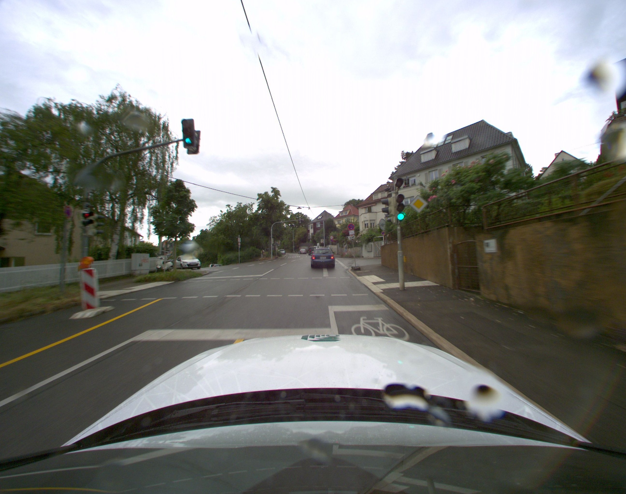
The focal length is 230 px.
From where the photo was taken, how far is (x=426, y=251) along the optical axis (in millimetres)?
8862

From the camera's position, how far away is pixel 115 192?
47.5 feet

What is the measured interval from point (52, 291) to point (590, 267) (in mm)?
12639

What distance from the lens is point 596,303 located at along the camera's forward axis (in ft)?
11.3

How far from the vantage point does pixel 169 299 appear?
23.9ft

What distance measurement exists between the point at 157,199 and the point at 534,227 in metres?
18.2

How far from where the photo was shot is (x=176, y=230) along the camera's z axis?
13.2 metres

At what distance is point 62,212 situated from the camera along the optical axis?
7115 mm

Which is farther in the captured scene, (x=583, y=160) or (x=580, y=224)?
(x=583, y=160)

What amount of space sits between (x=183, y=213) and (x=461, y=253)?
14.4m

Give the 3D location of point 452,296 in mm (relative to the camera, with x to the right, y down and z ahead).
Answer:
(3537, 1315, 6136)

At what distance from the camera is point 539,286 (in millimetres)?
4361

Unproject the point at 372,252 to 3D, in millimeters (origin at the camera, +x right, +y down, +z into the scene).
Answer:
(6972, 907, 29799)

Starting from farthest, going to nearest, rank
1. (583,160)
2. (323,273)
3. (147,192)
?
(147,192) → (323,273) → (583,160)

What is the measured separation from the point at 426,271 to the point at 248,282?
24.5 feet

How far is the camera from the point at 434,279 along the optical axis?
839 centimetres

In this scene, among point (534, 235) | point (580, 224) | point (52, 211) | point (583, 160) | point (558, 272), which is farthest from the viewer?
point (52, 211)

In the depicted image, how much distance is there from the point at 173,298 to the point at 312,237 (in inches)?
2678

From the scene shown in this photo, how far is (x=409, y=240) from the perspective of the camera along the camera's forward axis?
10367 millimetres

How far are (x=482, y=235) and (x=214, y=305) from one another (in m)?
7.13

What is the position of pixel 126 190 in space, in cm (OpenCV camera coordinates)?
(-1134, -326, 1390)

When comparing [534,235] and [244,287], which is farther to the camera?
[244,287]

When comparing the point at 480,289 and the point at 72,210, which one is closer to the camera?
the point at 480,289
